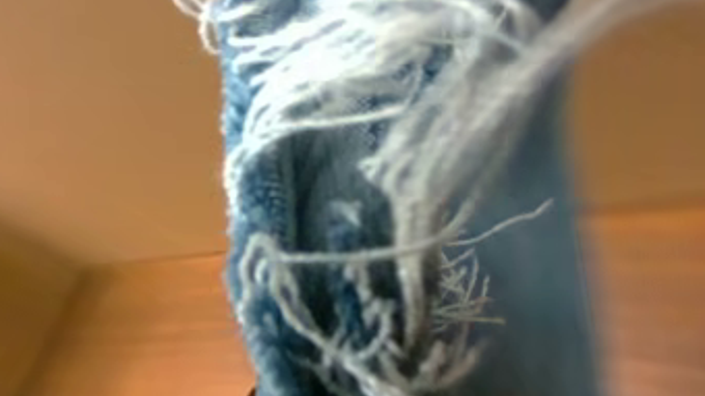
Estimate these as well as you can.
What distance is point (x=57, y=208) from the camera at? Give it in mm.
808 millimetres
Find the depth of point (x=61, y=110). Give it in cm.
55.6 centimetres
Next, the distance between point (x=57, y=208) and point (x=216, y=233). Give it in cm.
23.1 centimetres
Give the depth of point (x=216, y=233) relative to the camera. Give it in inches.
28.8 inches
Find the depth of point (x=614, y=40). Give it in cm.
31.1 centimetres
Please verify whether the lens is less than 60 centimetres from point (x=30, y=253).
No
